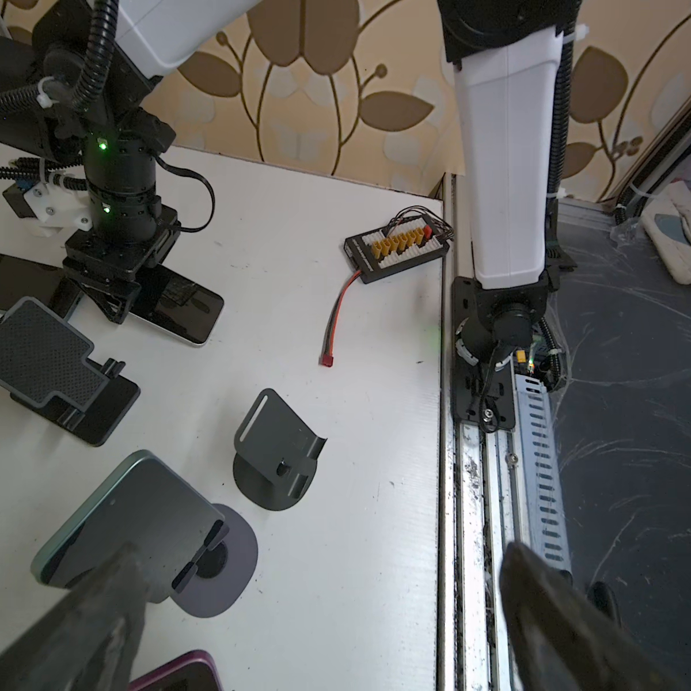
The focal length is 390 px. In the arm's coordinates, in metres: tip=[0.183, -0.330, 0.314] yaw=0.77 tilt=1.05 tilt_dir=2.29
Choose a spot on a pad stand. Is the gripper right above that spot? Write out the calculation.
Pad stand: at (278, 447)
Where the gripper would land: (298, 596)
Gap right in the image ≈ -0.022 m
Gap up in the image ≈ 0.101 m
Image right, in the arm's axes = (cos(yaw), sin(yaw)) = (cos(0.77), sin(0.77)) = (0.718, 0.696)
Image up, in the arm's axes = (-sin(yaw), cos(yaw)) = (-0.696, 0.718)
Move = gap right × image right + gap up × image up = -0.022 × (0.718, 0.696) + 0.101 × (-0.696, 0.718) = (-0.086, 0.057) m
New position = tip + move = (0.183, -0.330) + (-0.086, 0.057) = (0.097, -0.273) m
Length of the move = √((-0.086)² + 0.057²) = 0.103 m
Lined up (within 0.02 m)? 0.103 ≥ 0.02, so no
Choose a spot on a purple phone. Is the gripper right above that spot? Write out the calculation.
Purple phone: at (198, 668)
Where the gripper would land: (298, 596)
Gap right in the image ≈ -0.056 m
Gap up in the image ≈ -0.035 m
Image right, in the arm's axes = (cos(yaw), sin(yaw)) = (cos(0.77), sin(0.77)) = (0.718, 0.696)
Image up, in the arm's axes = (-sin(yaw), cos(yaw)) = (-0.696, 0.718)
Move = gap right × image right + gap up × image up = -0.056 × (0.718, 0.696) + (-0.035) × (-0.696, 0.718) = (-0.016, -0.064) m
New position = tip + move = (0.183, -0.330) + (-0.016, -0.064) = (0.167, -0.394) m
Length of the move = √((-0.016)² + (-0.064)²) = 0.066 m
Lined up (within 0.02 m)? 0.066 ≥ 0.02, so no
